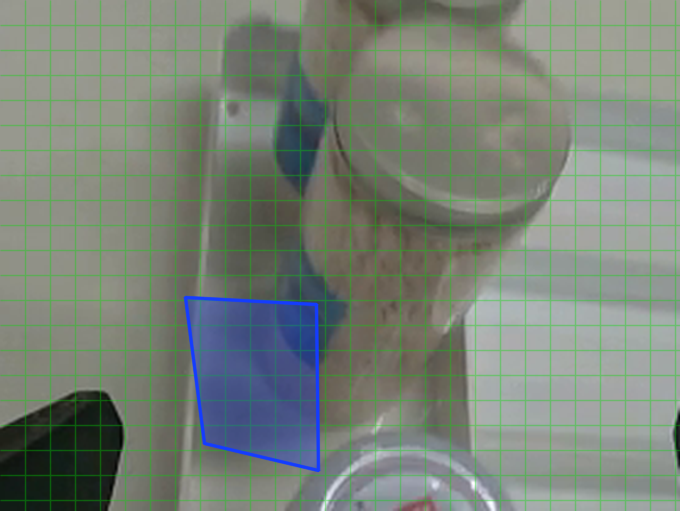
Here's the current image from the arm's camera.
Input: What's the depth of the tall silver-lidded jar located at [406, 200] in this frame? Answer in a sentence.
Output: I'd say 221 millimetres.
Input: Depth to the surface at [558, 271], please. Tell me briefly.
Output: Looks like 381 millimetres.
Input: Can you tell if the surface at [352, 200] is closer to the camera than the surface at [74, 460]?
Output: nope
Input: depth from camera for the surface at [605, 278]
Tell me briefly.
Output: Maybe 385 millimetres.
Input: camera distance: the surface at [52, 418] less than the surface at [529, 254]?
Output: yep
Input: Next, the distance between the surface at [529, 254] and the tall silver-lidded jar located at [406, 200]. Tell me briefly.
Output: Approximately 171 millimetres.
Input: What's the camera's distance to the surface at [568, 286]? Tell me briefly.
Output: 385 millimetres from the camera.
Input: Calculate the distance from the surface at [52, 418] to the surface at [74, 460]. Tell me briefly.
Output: Looks like 8 millimetres.
